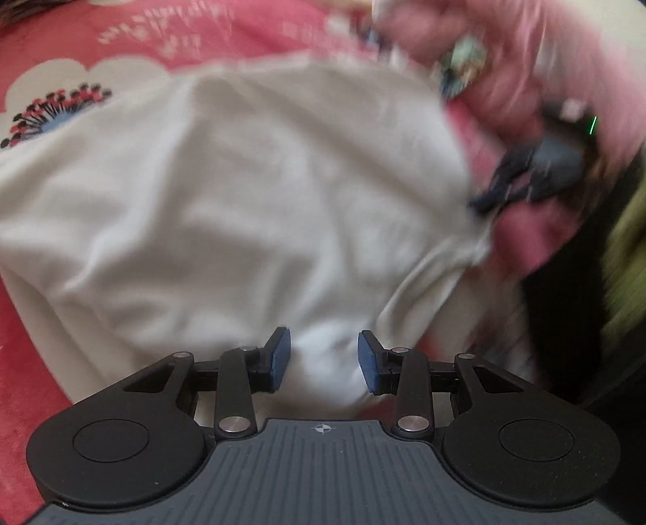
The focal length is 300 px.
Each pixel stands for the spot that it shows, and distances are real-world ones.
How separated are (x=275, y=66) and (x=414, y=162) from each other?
0.182 m

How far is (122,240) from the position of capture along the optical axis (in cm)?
13.9

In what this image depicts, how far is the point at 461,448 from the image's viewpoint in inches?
1.91

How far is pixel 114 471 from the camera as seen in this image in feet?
0.120

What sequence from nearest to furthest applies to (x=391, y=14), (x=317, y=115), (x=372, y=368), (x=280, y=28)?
(x=372, y=368) → (x=317, y=115) → (x=280, y=28) → (x=391, y=14)

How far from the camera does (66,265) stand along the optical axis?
0.119 metres

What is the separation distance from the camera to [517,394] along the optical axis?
63mm

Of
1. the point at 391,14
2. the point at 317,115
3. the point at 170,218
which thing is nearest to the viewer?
the point at 170,218

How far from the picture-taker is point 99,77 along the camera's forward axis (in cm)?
17.8

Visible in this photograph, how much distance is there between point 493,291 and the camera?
29.1 centimetres

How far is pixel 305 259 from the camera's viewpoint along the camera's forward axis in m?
0.193

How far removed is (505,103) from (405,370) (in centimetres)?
58.6

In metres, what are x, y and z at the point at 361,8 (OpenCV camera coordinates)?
(0.080, -0.570, 0.493)

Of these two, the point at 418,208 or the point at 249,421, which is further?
the point at 418,208

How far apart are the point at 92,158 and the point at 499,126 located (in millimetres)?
653

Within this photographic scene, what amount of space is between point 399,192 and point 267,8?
0.413m

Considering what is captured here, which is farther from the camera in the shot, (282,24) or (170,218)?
(282,24)

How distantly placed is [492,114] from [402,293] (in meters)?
0.495

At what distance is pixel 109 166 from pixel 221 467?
0.187 meters

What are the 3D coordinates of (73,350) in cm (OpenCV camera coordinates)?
(-12.8, 4.4, 10.9)

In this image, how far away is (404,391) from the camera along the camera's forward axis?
0.076 metres

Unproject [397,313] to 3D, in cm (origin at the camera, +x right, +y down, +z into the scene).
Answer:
(5.2, 3.5, 21.1)

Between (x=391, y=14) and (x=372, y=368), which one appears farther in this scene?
(x=391, y=14)
